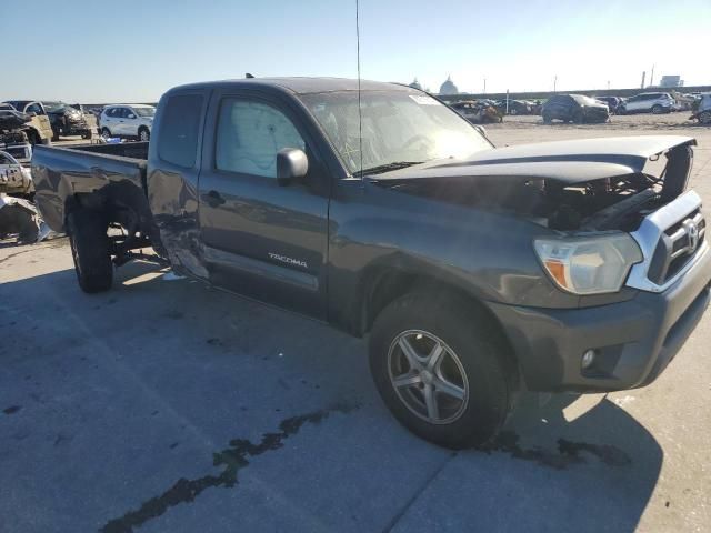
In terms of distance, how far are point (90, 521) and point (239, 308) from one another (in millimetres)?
2545

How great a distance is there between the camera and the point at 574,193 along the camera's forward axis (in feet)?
10.1

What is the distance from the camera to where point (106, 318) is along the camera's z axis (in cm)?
469

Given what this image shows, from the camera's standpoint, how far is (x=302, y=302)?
3291mm

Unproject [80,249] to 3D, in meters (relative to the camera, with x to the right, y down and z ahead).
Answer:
(-2.58, -0.16, 5.05)

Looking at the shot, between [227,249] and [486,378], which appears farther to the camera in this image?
[227,249]

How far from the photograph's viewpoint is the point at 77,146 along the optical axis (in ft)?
22.6

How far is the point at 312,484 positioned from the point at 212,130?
7.95 ft

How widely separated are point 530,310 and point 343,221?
43.1 inches

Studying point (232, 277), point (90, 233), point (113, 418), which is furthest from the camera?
point (90, 233)

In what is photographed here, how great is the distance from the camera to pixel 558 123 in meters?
32.4

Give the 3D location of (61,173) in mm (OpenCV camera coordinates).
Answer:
(-2887, -911, 5273)

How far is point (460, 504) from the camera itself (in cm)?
240

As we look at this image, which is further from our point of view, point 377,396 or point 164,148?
point 164,148

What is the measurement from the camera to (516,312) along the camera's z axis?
7.75ft

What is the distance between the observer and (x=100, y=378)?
11.9ft

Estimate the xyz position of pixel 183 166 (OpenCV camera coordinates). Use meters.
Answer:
(-1.26, -0.74, 3.94)

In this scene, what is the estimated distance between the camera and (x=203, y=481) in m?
2.59

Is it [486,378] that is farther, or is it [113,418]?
[113,418]

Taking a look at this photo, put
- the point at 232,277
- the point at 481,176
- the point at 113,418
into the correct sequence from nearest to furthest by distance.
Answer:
the point at 481,176 < the point at 113,418 < the point at 232,277

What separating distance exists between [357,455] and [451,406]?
547 millimetres

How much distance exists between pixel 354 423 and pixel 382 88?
7.75ft

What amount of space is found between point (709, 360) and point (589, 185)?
1534 mm
